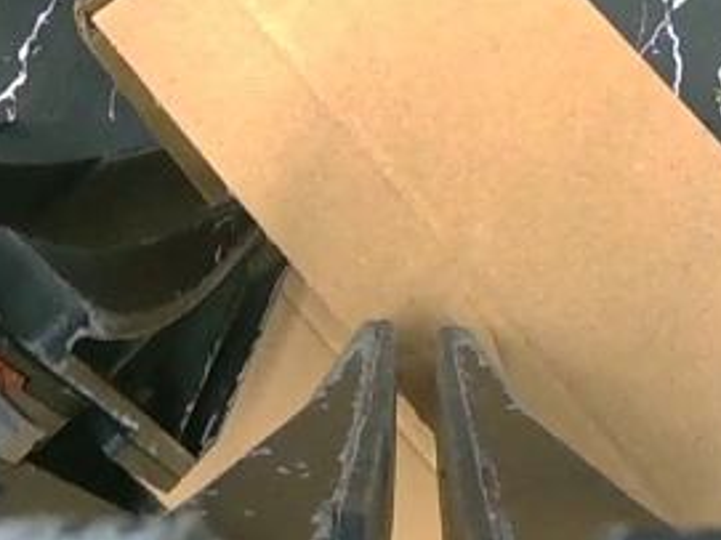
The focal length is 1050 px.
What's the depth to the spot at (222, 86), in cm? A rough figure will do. 16 cm
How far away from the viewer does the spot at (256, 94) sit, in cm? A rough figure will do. 16 cm
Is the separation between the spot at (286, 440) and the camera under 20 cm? yes
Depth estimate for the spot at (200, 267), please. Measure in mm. 216 mm
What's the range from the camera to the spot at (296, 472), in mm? 94 mm
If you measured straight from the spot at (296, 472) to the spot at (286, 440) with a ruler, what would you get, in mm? 9 mm
